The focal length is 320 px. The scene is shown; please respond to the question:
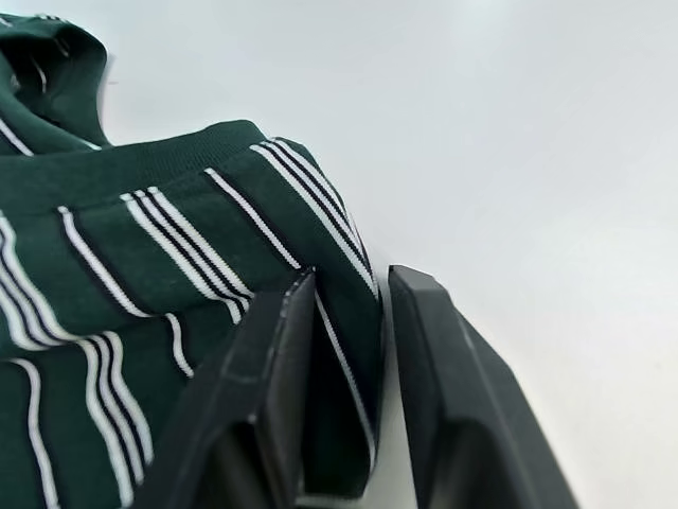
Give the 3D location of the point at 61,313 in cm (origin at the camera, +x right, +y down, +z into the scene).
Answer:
(-7.7, 1.2, 8.9)

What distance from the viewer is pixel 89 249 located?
0.303 ft

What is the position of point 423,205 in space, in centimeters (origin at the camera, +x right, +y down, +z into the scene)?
(2.9, -2.2, 11.1)

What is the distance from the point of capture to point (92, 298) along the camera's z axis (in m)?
0.090

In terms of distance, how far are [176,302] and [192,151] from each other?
0.179 ft

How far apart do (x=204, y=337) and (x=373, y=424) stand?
0.172 feet

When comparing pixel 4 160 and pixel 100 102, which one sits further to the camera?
pixel 100 102

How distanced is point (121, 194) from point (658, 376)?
0.167m

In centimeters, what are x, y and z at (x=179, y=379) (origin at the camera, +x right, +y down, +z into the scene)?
(-4.4, 3.0, 8.8)

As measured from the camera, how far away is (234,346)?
0.062 meters

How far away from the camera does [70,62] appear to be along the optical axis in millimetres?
159

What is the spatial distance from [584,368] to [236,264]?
10.2 cm

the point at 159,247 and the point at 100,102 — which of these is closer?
the point at 159,247

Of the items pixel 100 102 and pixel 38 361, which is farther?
pixel 100 102

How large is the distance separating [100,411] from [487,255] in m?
0.121

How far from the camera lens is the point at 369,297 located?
0.307 ft

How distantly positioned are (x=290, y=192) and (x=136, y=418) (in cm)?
7.5

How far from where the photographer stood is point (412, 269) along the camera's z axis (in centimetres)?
8.6

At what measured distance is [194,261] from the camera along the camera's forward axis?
93 millimetres

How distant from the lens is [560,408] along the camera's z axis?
0.085 m

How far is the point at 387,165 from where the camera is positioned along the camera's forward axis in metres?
0.119
